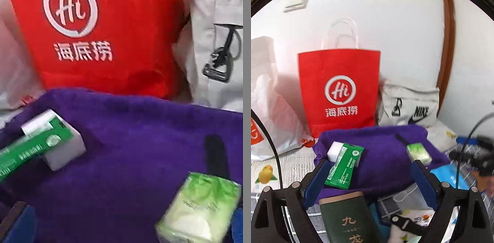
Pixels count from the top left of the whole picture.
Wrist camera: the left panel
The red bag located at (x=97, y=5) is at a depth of 13 in.
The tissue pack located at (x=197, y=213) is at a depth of 9 in.
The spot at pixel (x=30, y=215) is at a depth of 4 in.
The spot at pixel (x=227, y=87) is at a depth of 12 in.
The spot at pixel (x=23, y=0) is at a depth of 14 in.
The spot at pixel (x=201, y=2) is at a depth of 12 in.
